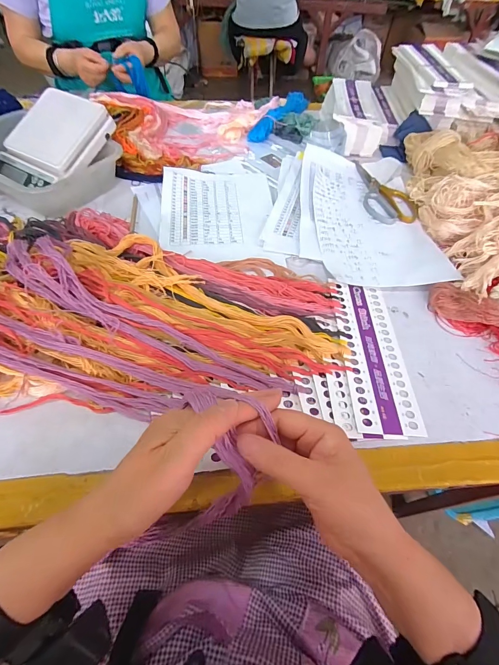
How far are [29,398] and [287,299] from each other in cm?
34.1

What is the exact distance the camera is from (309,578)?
1.385 feet

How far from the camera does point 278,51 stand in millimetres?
2095

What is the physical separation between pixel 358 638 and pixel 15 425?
0.457 meters

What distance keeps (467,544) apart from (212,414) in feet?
3.346

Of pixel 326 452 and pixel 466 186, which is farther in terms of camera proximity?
pixel 466 186

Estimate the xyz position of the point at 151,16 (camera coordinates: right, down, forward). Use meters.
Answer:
(-0.295, -0.950, 0.981)

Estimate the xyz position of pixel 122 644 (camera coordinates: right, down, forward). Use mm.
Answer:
(-136, 335, 349)

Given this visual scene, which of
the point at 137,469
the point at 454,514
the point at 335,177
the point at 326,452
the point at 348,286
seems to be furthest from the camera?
the point at 454,514

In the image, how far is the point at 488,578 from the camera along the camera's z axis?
84.2cm

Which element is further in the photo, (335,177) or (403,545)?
(335,177)

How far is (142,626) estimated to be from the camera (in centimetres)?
36.5

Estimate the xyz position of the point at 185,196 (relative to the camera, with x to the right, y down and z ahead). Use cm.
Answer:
(-12.2, -25.8, 61.9)

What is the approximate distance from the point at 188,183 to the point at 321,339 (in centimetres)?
42.3

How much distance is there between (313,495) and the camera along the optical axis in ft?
0.751

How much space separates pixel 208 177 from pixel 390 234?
36.9 cm

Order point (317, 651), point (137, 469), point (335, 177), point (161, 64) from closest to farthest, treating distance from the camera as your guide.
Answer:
point (137, 469) → point (317, 651) → point (335, 177) → point (161, 64)

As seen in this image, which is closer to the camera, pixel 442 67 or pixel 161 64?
pixel 442 67

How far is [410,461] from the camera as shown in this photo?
0.355 m

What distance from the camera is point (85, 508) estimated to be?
208mm

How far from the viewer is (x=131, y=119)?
74.1 cm

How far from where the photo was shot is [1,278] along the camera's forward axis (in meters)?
0.404

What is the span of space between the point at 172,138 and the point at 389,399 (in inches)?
28.79
